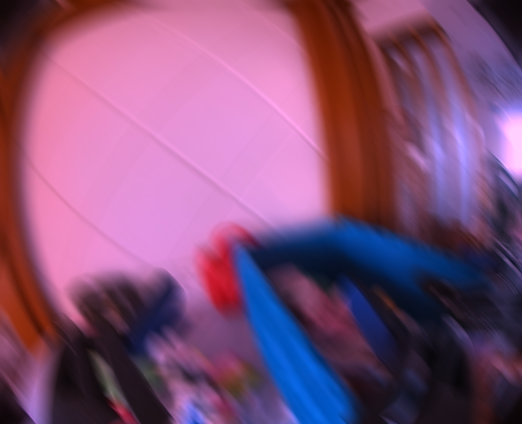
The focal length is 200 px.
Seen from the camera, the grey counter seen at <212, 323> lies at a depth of 64.6 cm.
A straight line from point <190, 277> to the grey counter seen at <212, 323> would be 21.0 cm long.
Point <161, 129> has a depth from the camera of 62.7 cm.
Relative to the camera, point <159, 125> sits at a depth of 62.2 cm.
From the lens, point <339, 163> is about 80.2 cm away.
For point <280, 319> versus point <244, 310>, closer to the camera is point <280, 319>.
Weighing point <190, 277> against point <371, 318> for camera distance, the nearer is point <371, 318>.
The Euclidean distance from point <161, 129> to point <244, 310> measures 75.2 cm.
